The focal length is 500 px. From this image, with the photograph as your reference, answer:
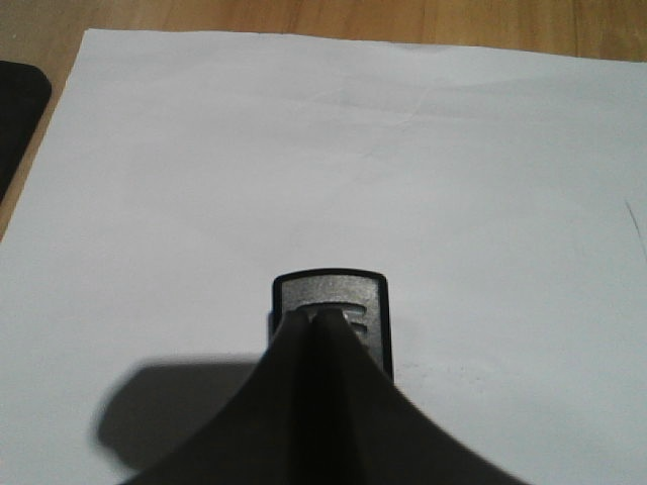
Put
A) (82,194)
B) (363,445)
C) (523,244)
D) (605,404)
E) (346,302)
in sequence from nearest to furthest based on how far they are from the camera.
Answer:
(363,445) → (346,302) → (605,404) → (523,244) → (82,194)

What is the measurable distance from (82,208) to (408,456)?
205 mm

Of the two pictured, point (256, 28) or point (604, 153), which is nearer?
point (604, 153)

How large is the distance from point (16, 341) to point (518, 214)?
0.214 m

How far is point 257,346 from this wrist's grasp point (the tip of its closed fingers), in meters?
0.083

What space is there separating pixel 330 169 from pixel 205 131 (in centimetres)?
6.3

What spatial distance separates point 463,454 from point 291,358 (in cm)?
3.7

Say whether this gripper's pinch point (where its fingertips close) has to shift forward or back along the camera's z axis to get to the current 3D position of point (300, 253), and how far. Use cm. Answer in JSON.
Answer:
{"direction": "forward", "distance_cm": 9.0}

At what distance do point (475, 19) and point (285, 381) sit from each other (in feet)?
0.766

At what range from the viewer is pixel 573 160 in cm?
22.1

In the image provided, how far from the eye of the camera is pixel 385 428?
0.071 m

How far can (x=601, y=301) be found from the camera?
0.644ft

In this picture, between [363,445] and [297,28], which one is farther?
[297,28]

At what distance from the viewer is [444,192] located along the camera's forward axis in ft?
0.713

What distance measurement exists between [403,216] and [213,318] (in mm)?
90

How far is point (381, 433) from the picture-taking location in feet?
0.227

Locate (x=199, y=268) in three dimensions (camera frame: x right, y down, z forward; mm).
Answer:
(-48, 20, 213)

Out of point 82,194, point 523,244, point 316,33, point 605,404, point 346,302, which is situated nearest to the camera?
point 346,302

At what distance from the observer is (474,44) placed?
250mm

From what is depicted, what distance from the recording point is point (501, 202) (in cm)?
21.4

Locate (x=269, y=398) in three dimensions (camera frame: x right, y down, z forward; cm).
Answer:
(-0.7, 2.8, 7.9)

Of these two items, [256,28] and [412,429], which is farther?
[256,28]

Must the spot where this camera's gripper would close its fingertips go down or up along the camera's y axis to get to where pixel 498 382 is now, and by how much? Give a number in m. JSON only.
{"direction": "down", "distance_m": 0.030}

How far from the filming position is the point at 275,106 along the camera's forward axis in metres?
0.241

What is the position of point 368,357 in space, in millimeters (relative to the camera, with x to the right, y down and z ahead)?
(11, 26, 94)

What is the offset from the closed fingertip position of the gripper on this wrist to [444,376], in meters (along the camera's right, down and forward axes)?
(0.049, 0.029, 0.068)

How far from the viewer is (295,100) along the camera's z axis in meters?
0.242
